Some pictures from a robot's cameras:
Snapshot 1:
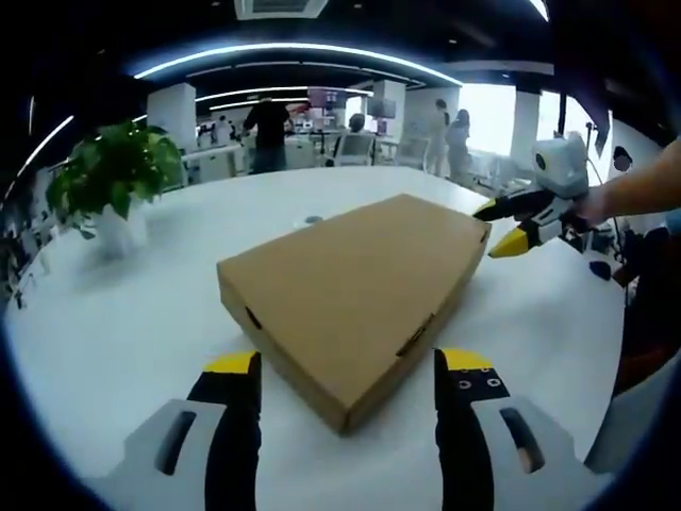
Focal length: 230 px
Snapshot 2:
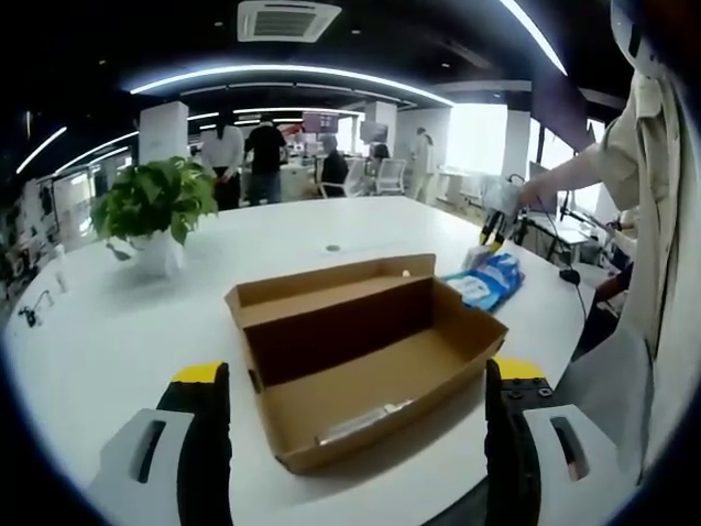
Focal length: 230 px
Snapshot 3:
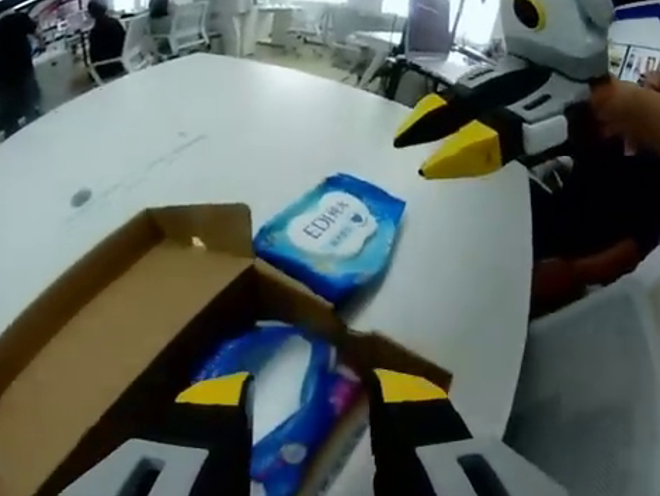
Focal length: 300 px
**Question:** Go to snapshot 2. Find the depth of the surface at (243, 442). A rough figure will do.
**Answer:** Seen from the camera, the surface at (243, 442) lies at a depth of 0.2 m.

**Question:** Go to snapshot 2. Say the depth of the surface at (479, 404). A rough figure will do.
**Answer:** The distance between the camera and the surface at (479, 404) comes out to 0.2 m.

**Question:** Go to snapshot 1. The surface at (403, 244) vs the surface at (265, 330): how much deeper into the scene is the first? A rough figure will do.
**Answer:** The extra depth of the surface at (403, 244) over the surface at (265, 330) is 0.1 m.

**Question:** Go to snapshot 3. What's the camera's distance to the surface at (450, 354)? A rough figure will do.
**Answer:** In camera coordinates, the surface at (450, 354) has a depth of 0.3 m.

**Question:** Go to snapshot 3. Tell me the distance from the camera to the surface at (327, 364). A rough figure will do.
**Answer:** From the lens, the surface at (327, 364) is about 0.2 m away.

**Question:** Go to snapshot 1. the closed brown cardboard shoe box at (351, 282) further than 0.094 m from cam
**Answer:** Yep.

